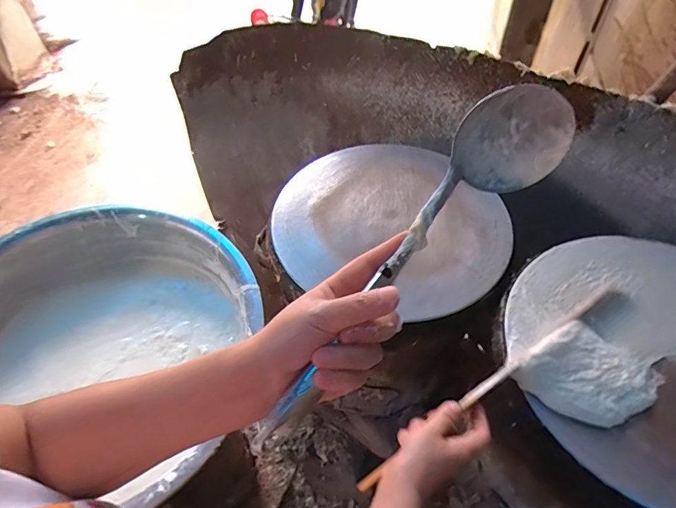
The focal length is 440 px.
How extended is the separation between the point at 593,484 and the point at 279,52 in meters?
0.92

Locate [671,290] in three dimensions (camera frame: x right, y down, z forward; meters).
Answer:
(0.451, 0.050, 0.594)

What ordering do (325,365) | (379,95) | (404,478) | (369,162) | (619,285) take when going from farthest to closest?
(379,95) → (369,162) → (619,285) → (404,478) → (325,365)

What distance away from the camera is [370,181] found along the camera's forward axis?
0.75m

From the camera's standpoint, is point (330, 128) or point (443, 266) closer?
point (443, 266)

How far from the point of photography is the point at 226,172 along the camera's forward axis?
1134mm

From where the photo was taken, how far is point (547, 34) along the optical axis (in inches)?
72.54

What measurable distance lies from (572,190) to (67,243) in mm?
1011

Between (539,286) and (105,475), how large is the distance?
0.55 m

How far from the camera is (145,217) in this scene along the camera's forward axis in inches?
34.44

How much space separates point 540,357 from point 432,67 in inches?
22.98

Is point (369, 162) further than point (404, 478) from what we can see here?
Yes

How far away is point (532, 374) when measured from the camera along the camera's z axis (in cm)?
51.2

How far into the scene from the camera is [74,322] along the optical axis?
87.0 cm

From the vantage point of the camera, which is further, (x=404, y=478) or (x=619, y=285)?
(x=619, y=285)

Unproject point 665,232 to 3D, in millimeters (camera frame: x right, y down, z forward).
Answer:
(575, -38, 772)

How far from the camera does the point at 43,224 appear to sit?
0.86 m

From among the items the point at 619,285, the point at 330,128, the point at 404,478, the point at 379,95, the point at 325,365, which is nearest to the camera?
the point at 325,365

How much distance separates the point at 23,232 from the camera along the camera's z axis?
2.778 feet

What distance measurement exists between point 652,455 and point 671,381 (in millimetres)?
94

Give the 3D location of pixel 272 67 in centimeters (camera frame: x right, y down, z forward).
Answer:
(-14.3, -40.7, 96.1)

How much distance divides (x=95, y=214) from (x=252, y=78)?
0.44 m

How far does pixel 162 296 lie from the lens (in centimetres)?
88.4
